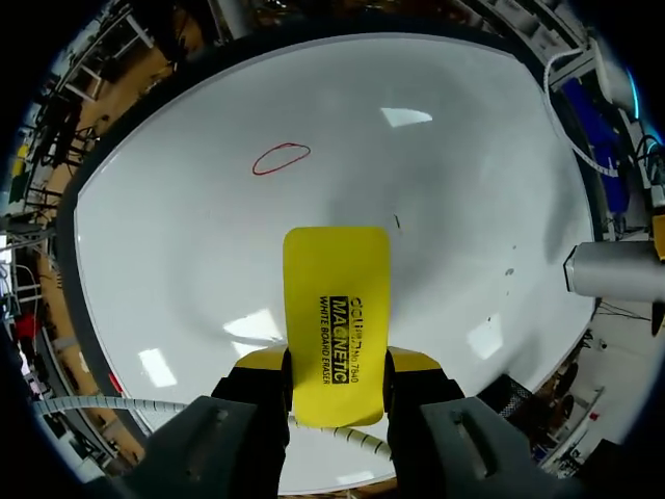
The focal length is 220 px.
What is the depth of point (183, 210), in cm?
16.6
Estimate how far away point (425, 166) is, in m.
0.176
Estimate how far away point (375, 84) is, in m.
0.171
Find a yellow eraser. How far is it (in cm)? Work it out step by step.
Position in the image: (336, 265)
Edges: (287, 326), (387, 326)
Apparent span = 387 - 287 = 100 px
True span ≈ 4.4 cm
Depth = focal length × true span / apparent span = 220 × 4.4 / 100 = 9.7 cm
